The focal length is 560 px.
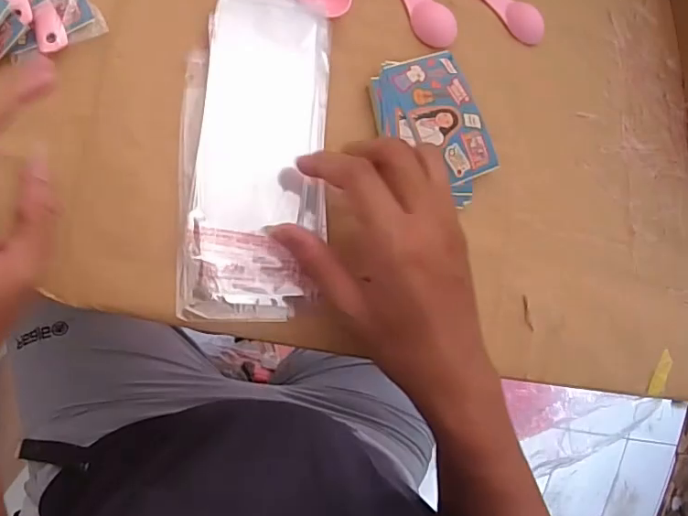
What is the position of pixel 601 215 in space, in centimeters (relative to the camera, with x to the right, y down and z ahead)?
(22.0, -3.5, 43.7)

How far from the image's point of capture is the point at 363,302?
0.30 metres

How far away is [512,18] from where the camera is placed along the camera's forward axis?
418 mm

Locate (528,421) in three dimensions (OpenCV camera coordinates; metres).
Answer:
(0.261, 0.213, 0.716)

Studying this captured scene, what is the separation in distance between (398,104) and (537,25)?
16.3 centimetres

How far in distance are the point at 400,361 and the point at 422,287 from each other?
0.05 meters

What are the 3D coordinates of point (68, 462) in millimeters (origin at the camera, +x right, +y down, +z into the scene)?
(-247, 196, 455)

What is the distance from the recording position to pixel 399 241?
288mm

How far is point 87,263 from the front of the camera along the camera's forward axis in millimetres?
333

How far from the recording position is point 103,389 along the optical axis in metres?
0.51

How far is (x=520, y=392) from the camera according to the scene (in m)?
0.71

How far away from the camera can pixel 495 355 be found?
0.41 m

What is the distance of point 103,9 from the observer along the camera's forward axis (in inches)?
13.10

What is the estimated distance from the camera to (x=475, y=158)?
1.278ft

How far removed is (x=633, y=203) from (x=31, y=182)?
1.512 feet
